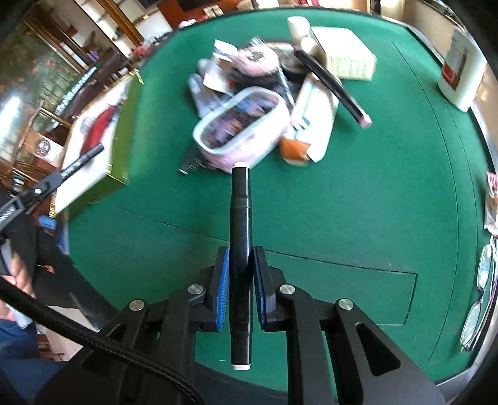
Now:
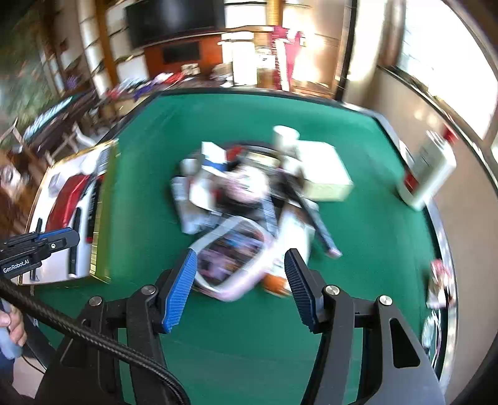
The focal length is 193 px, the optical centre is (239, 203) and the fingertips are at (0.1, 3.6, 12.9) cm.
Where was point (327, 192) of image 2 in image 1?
[351, 69]
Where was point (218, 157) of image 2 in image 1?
[230, 49]
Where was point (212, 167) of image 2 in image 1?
[223, 55]
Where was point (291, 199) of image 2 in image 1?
[310, 73]
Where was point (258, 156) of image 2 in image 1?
[274, 44]
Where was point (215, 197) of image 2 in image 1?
[228, 81]
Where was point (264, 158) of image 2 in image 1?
[279, 45]
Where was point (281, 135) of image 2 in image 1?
[295, 24]
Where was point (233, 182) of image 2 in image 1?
[242, 56]
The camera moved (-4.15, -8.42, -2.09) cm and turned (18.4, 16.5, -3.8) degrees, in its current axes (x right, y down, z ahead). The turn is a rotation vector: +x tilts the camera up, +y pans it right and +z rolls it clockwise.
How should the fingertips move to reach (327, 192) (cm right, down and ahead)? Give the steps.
Match in image 1: (351, 69)
Lens distortion: too large to triangulate
Depth ≈ 27.1 cm
Right of the camera ≈ 13.5 cm
Down from the camera ≈ -1.8 cm
Offset = (right, down, depth) - fingertips = (13.5, -1.8, 27.1) - (0.1, 3.6, 12.9) = (13.4, -5.4, 14.2) cm
Would closing now pinch that exact spot? no
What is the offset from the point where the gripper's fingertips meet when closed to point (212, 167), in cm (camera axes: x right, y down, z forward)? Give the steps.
Match in image 1: (223, 55)
Lens distortion: too large to triangulate
Depth ≈ 27.7 cm
Right of the camera = (x - centre x) × depth / focal length = (212 - 239) × 27.7 / 193 = -3.9 cm
Down from the camera = (y - centre y) × depth / focal length = (167 - 203) × 27.7 / 193 = -5.2 cm
Offset = (right, down, depth) - fingertips = (-3.9, -5.2, 27.7) - (0.1, 3.6, 12.9) = (-4.0, -8.8, 14.8) cm
Would closing now pinch that exact spot? no
